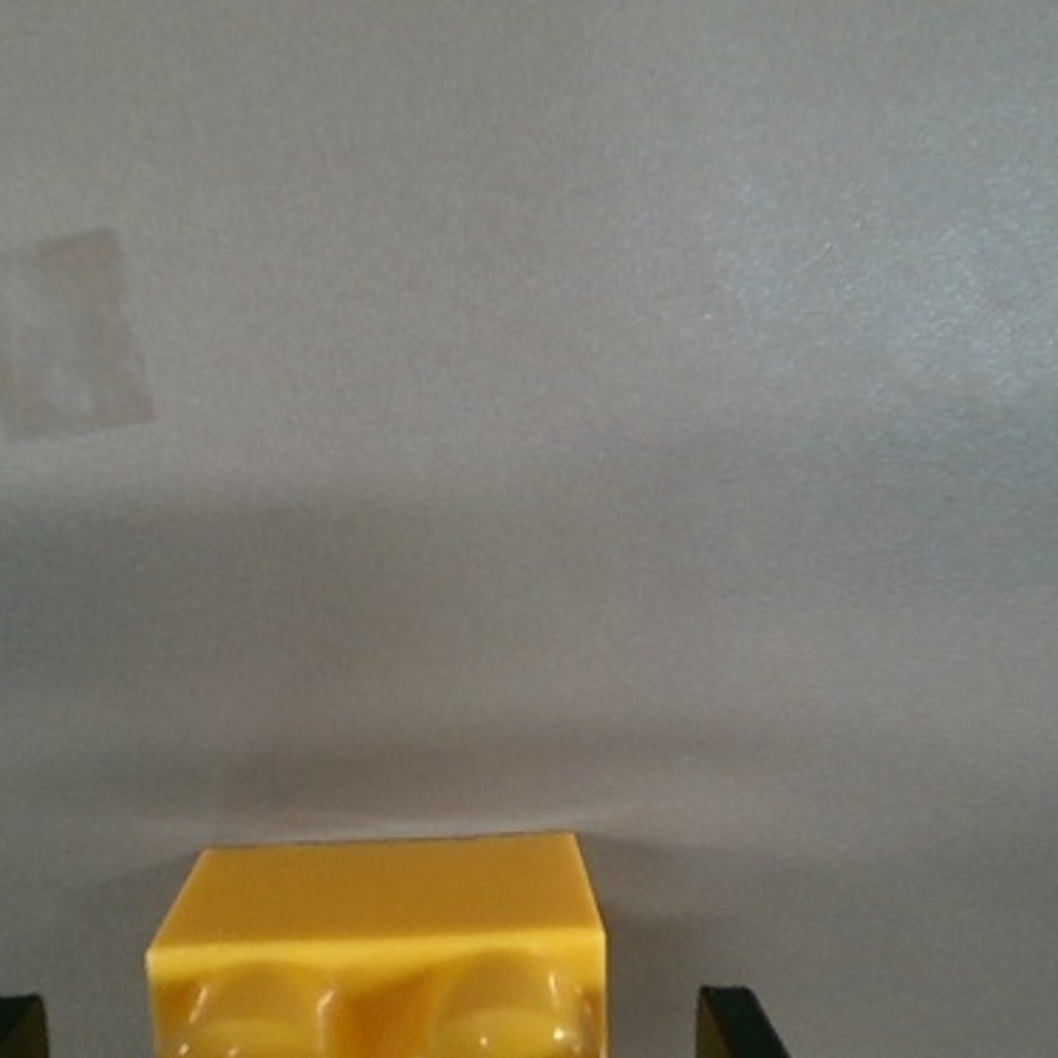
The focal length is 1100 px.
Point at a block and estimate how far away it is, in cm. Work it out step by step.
Pixel: (371, 994)
Edges: (158, 1036), (604, 1016)
Size in pixels = √((604 - 158)² + (1036 - 1016)²) = 446 px
Actual size ≈ 5.9 cm
Distance = focal length × actual size / size in pixels = 1100 × 5.9 / 446 = 14.6 cm
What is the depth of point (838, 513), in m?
0.18
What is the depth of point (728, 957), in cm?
18.6
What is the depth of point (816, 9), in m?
0.17
